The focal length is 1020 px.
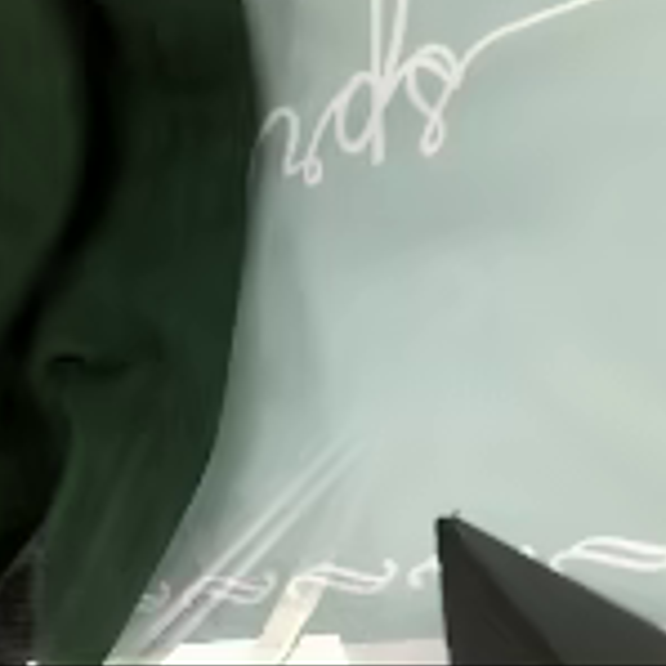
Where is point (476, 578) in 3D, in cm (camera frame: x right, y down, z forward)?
(2.4, 4.1, 17.5)

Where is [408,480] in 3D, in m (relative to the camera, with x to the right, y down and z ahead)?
(0.019, 0.037, 0.261)

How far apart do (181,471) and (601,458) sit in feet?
0.338

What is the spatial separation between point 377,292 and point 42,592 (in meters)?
0.107

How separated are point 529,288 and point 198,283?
8.1 centimetres

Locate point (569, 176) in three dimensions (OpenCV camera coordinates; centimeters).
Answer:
(5.0, -3.3, 22.4)

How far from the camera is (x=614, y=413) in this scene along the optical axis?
0.237 metres

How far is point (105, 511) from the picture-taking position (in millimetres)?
260

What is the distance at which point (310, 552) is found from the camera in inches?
10.96

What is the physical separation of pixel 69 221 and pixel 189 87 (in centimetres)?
4.8

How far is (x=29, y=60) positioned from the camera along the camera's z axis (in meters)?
0.250

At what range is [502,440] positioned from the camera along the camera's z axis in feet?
0.812

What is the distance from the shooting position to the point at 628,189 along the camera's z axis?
0.221 meters

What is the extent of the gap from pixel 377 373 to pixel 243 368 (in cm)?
3.7

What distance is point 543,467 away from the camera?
9.71 inches

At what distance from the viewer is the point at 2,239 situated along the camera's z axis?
10.33 inches

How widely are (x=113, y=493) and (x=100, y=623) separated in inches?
1.46

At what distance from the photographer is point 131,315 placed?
264 millimetres
